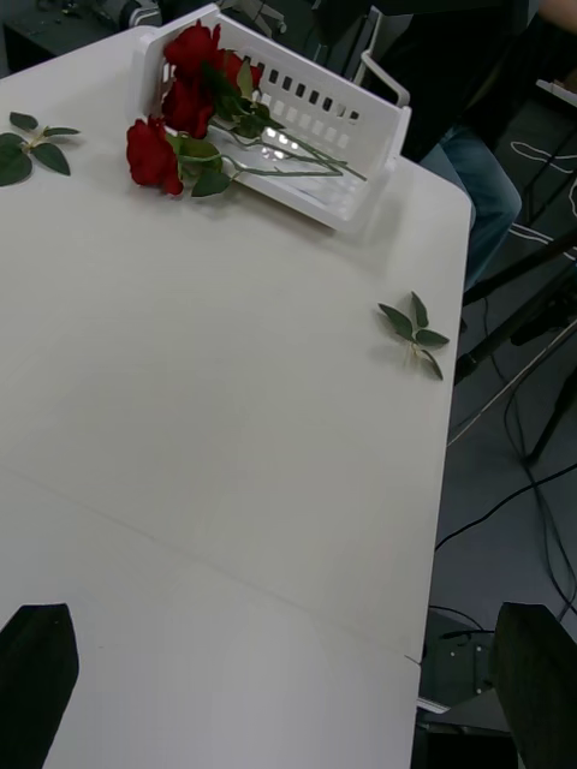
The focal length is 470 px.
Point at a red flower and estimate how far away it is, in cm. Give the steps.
Pixel: (149, 156)
Edges: (128, 163), (173, 153)
Size in the image = sqrt((173 - 128)^2 + (163 - 153)^2) = 46 px
True size ≈ 5.8 cm
Distance from the camera = focal length * true size / size in the image = 470 * 5.8 / 46 = 59.3 cm
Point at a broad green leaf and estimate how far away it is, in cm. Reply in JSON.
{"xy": [51, 156], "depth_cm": 58.2}
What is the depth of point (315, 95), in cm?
79.1
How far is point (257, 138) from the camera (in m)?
0.757
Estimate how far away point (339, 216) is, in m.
0.660
